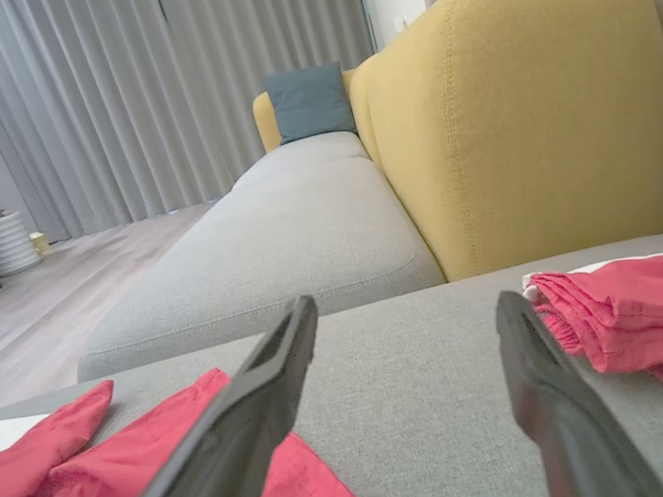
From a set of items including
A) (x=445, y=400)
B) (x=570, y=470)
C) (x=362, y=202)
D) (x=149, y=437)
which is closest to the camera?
(x=570, y=470)

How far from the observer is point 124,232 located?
357.7 centimetres

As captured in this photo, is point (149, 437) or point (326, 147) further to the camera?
point (326, 147)

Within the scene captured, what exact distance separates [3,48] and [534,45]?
13.679 ft

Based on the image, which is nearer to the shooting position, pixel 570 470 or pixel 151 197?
pixel 570 470

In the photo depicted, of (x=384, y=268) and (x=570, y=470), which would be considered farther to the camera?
(x=384, y=268)

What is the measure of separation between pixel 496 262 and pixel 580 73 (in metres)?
0.248

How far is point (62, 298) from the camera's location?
2.331 metres

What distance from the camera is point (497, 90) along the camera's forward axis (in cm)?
50.3

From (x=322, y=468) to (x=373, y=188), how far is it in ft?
2.960

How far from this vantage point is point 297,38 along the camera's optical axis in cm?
352.6

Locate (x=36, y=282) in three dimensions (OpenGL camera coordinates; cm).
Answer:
(-169.9, -20.4, -283.9)

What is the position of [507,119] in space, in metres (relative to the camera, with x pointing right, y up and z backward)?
(0.208, 0.154, -0.512)

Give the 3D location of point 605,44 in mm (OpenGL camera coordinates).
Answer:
(314, 237, -482)

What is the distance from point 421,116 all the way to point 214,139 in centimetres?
339.2

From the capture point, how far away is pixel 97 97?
3.657 meters

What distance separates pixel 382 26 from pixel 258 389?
305.4 cm

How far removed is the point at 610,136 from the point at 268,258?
531 mm

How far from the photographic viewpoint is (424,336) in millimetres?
367

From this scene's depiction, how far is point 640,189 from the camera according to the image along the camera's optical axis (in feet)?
1.745

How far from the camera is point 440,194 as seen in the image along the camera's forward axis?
1.991 feet

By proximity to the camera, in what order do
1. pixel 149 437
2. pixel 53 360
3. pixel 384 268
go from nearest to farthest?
pixel 149 437, pixel 384 268, pixel 53 360

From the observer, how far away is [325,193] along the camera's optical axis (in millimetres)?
1092
